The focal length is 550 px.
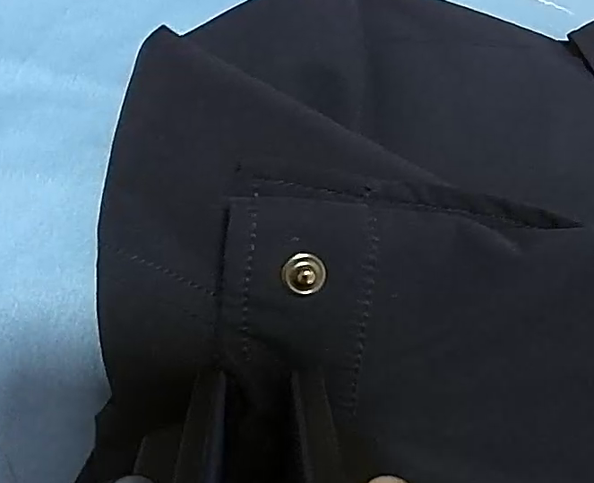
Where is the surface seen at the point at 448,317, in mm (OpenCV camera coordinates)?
(35, 17, 123)

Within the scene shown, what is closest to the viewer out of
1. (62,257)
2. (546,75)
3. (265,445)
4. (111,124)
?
(265,445)

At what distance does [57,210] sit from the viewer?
136mm

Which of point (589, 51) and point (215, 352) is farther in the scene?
point (589, 51)

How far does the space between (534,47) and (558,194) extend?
0.08 meters

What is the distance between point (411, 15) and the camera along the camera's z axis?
191 millimetres

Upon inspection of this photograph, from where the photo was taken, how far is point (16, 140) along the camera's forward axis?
14.4cm

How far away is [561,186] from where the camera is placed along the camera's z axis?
0.17 metres

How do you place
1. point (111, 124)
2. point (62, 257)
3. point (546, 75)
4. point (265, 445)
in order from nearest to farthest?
point (265, 445), point (62, 257), point (111, 124), point (546, 75)

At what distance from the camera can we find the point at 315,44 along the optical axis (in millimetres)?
164

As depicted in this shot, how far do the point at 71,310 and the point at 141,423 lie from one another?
0.03 meters

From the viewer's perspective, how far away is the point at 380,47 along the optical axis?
0.575 feet

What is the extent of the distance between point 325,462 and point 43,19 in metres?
0.18

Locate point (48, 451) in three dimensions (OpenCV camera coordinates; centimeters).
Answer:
(-5.3, 4.6, 10.4)

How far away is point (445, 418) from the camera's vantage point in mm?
121

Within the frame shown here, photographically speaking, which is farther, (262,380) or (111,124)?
(111,124)

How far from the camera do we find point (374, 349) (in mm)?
118

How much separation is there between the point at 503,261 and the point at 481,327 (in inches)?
0.69

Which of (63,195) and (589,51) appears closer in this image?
(63,195)

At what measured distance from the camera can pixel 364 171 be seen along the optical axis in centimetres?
13.5

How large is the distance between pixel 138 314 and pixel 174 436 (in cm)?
3.3

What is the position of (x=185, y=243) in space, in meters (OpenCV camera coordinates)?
(-0.025, 0.000, 0.120)

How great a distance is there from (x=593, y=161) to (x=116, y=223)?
16.9 centimetres
